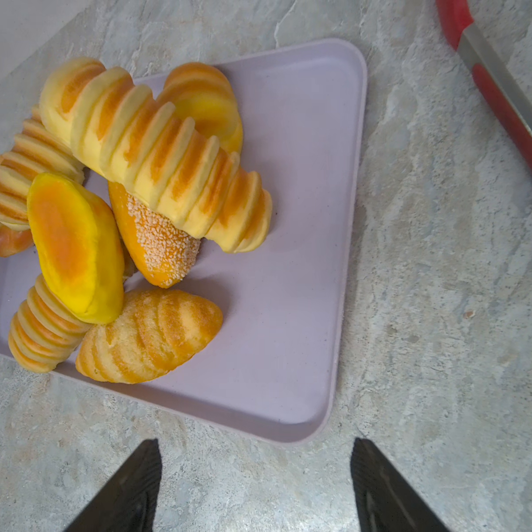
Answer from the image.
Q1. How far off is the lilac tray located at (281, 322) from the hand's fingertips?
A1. About 12.8 centimeters.

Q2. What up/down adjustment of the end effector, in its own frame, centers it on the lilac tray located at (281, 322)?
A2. Down 3.2 centimeters.

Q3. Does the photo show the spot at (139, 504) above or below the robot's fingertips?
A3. Below.

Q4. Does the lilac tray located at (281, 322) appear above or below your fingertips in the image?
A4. Above.

